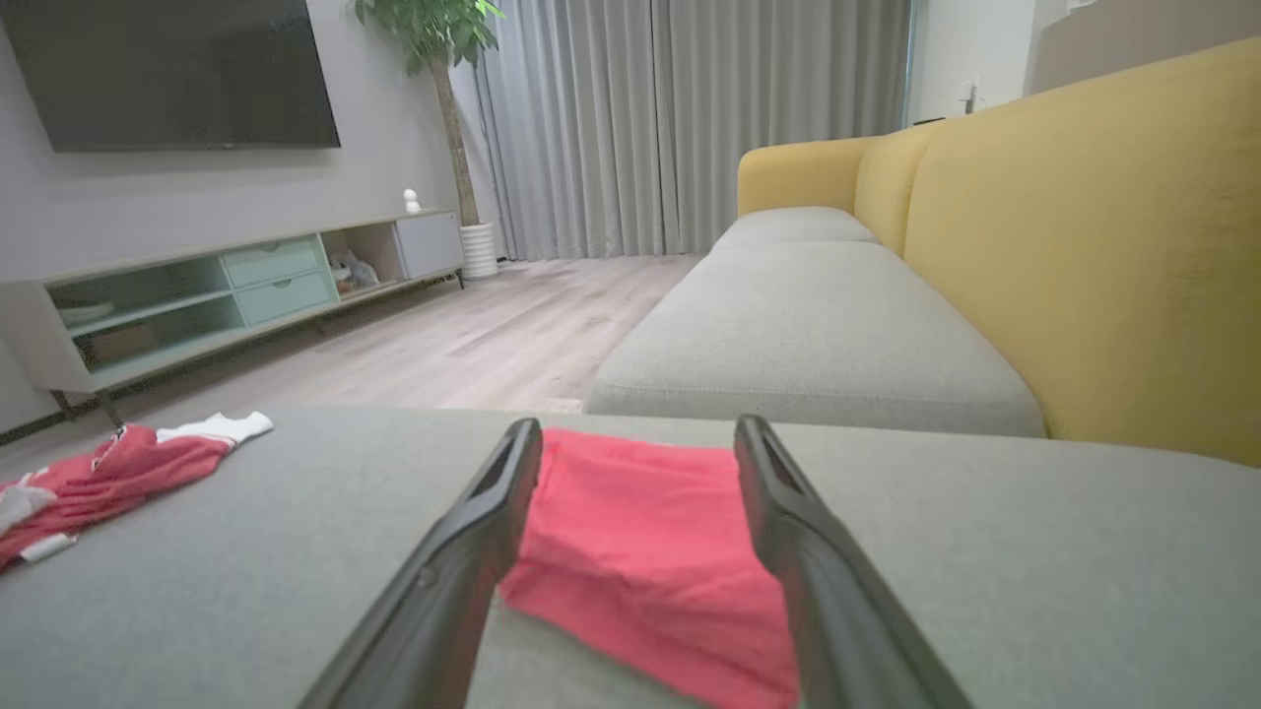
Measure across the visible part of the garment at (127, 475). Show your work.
True size ≈ 5.9 cm
Opposite edges: (110, 439), (140, 504)
Size in pixels = √((140 − 110)² + (504 − 439)²) = 72 px
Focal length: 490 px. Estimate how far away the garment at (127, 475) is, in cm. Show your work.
Distance from the camera = focal length × true size / size in pixels = 490 × 5.9 / 72 = 40.2 cm
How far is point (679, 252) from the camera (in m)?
3.680
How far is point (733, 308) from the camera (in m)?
0.801
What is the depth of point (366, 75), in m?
2.714
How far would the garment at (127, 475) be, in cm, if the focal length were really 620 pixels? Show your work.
Distance from the camera = focal length × true size / size in pixels = 620 × 5.9 / 72 = 50.8 cm
